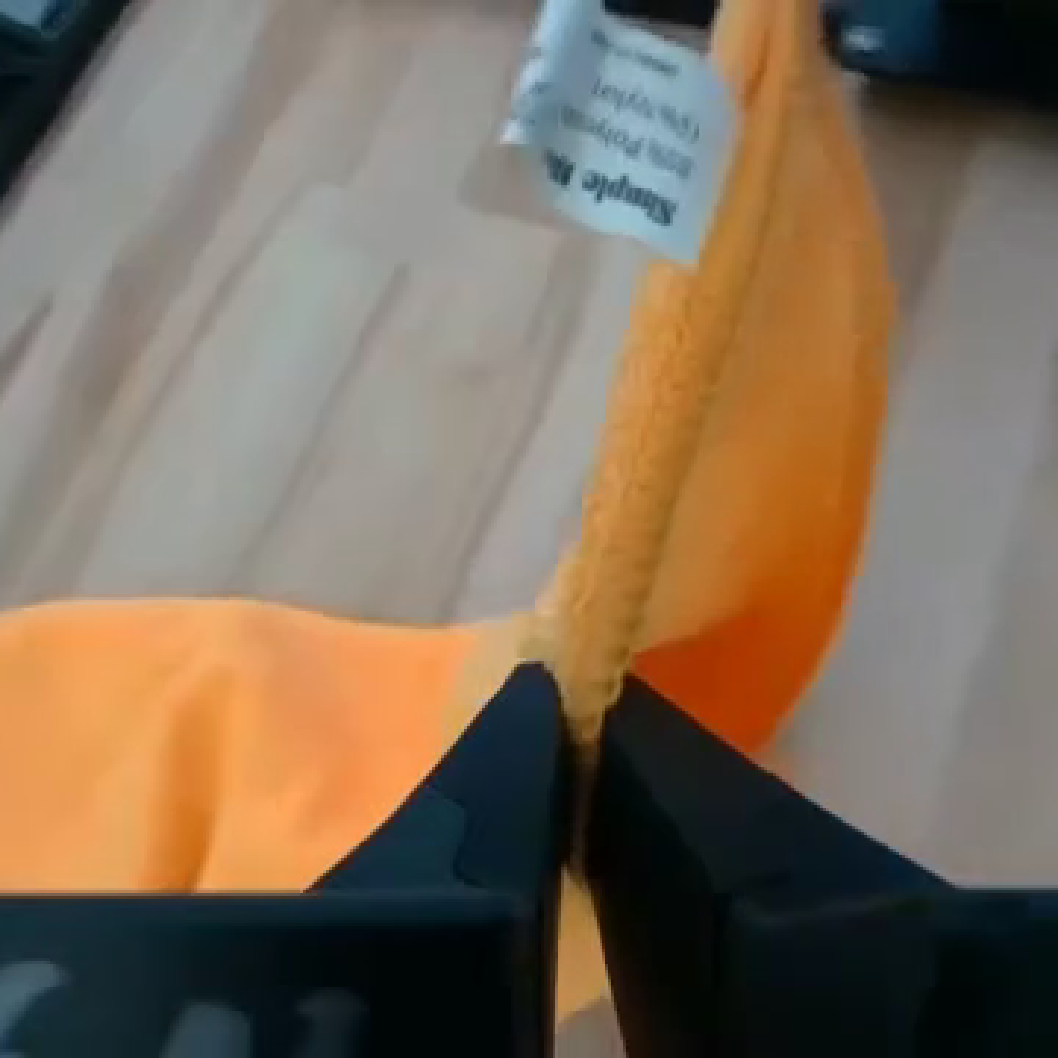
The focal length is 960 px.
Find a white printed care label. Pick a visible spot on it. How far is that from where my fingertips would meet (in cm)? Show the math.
Where the fingertips would meet: pixel (561, 705), depth ~ 11.0 cm
White printed care label: pixel (618, 133), depth ~ 9.6 cm
Ahead = object depth - fingertip depth = 9.6 - 11.0 = -1.4 cm
Right of the fingertips ~ 0.5 cm
Down from the fingertips ~ -6.0 cm
Straight-line distance = sqrt(ahead**2 + right**2 + down**2) = sqrt((-1.4)**2 + 0.5**2 + (-6.0)**2) = 6.2 cm
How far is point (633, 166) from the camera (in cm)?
9.6
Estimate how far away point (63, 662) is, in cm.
29.9
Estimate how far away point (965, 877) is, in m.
0.259
